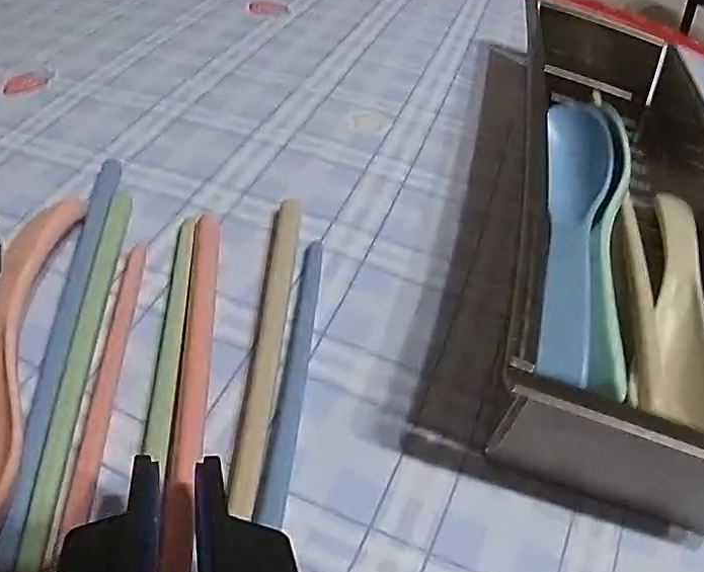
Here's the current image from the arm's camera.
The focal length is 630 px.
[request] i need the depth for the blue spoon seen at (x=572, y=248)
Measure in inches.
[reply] About 7.9 in
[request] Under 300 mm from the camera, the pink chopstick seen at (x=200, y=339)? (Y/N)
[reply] Y
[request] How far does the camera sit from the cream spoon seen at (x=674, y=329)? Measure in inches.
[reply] About 7.5 in
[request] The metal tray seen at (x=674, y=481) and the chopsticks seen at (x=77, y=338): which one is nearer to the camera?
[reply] The metal tray
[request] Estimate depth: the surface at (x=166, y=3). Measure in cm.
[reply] About 36.6 cm
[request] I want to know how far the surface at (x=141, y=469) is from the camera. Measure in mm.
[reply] About 109 mm
